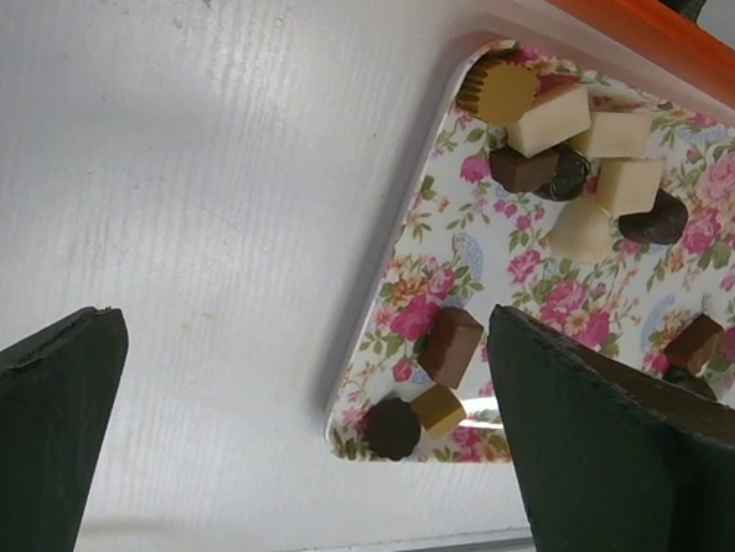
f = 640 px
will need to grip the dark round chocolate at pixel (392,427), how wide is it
2.8 centimetres
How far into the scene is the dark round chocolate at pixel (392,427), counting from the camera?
32.1 centimetres from the camera.
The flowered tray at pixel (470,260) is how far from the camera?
The depth is 31.4 centimetres.
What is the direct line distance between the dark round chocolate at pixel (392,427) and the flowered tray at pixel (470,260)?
approx 9.3 centimetres
